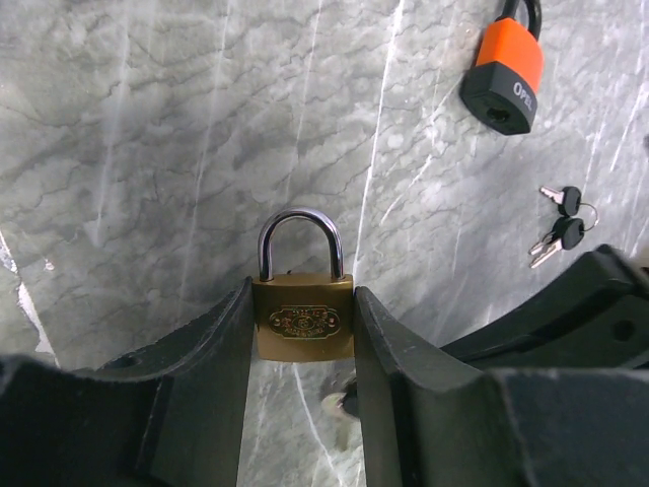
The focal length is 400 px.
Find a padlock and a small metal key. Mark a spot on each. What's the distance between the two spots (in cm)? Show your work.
Padlock: pixel (302, 309), depth: about 14.2 cm
Small metal key: pixel (569, 230), depth: about 28.7 cm
Difference in the image plane: about 19.0 cm
Depth difference = 28.7 - 14.2 = 14.5 cm
Distance = sqrt(difference in the image plane^2 + depth difference^2) = sqrt(19.0^2 + 14.5^2) = 23.9 cm
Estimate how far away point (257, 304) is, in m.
0.142
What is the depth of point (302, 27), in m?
0.148
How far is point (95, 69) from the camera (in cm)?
11.3
